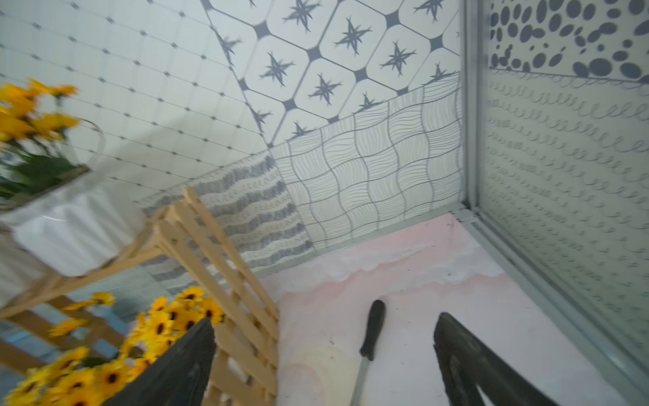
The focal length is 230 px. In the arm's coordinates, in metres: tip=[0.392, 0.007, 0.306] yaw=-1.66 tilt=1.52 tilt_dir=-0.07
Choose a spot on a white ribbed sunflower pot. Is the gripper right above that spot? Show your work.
White ribbed sunflower pot: at (77, 224)
Going straight down, the gripper lands: below the image
Gap right in the image ~ -0.261 m
Gap up in the image ~ 0.136 m
Image right, in the arm's axes = (cos(yaw), sin(yaw)) = (cos(-1.66), sin(-1.66)) = (-0.089, -0.996)
Image up, in the arm's axes = (-sin(yaw), cos(yaw)) = (0.996, -0.089)
Move = gap right * image right + gap up * image up = -0.261 * (-0.089, -0.996) + 0.136 * (0.996, -0.089) = (0.159, 0.248) m
Goal = tip + move = (0.392, 0.007) + (0.159, 0.248) = (0.551, 0.255) m
Length of the move = sqrt(0.159**2 + 0.248**2) = 0.295 m
Lined up (within 0.02 m)? 0.295 >= 0.02, so no
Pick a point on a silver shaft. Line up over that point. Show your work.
Silver shaft: at (363, 360)
Going straight down, the gripper lands: below the image
Gap right in the image ~ -0.030 m
Gap up in the image ~ 0.129 m
Image right, in the arm's axes = (cos(yaw), sin(yaw)) = (cos(-1.66), sin(-1.66)) = (-0.089, -0.996)
Image up, in the arm's axes = (-sin(yaw), cos(yaw)) = (0.996, -0.089)
Move = gap right * image right + gap up * image up = -0.030 * (-0.089, -0.996) + 0.129 * (0.996, -0.089) = (0.131, 0.018) m
Goal = tip + move = (0.392, 0.007) + (0.131, 0.018) = (0.523, 0.025) m
Length of the move = sqrt(0.131**2 + 0.018**2) = 0.132 m
Lined up to begin with (within 0.02 m)? 0.132 >= 0.02, so no
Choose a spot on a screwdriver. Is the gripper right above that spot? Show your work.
Screwdriver: at (377, 310)
Going straight down, the gripper lands: below the image
Gap right in the image ~ 0.007 m
Gap up in the image ~ 0.189 m
Image right, in the arm's axes = (cos(yaw), sin(yaw)) = (cos(-1.66), sin(-1.66)) = (-0.089, -0.996)
Image up, in the arm's axes = (-sin(yaw), cos(yaw)) = (0.996, -0.089)
Move = gap right * image right + gap up * image up = 0.007 * (-0.089, -0.996) + 0.189 * (0.996, -0.089) = (0.188, -0.024) m
Goal = tip + move = (0.392, 0.007) + (0.188, -0.024) = (0.580, -0.017) m
Length of the move = sqrt(0.188**2 + (-0.024)**2) = 0.190 m
Lined up (within 0.02 m)? 0.190 >= 0.02, so no
